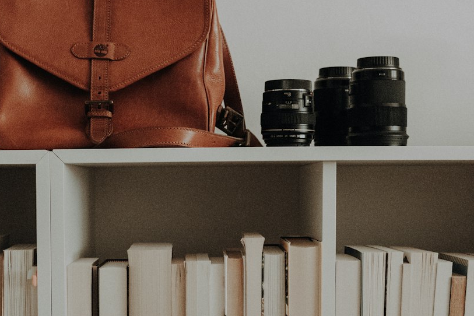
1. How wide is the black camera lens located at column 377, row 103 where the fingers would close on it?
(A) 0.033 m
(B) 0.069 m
B
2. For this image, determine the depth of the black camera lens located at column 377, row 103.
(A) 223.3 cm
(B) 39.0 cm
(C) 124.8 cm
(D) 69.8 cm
C
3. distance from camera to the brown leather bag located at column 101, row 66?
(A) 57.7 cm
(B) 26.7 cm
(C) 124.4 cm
C
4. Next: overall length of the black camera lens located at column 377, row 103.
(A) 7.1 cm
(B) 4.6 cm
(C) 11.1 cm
C
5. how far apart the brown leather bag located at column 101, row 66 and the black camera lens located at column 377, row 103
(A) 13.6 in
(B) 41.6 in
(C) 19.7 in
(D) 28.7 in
A
